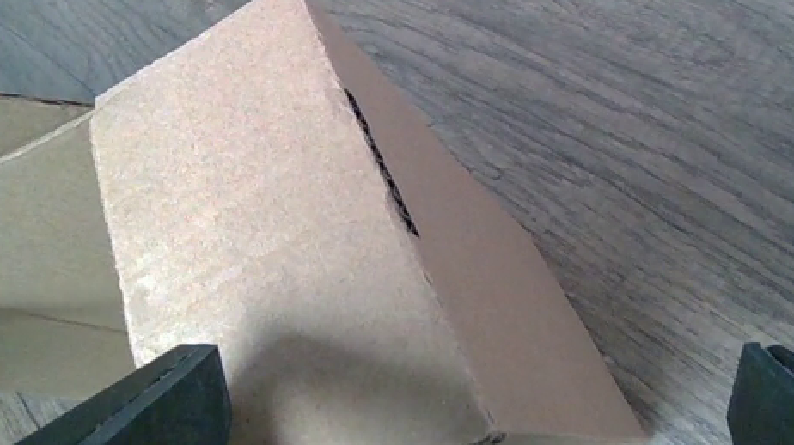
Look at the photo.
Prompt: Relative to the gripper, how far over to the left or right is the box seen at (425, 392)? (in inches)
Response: 0.3 in to the left

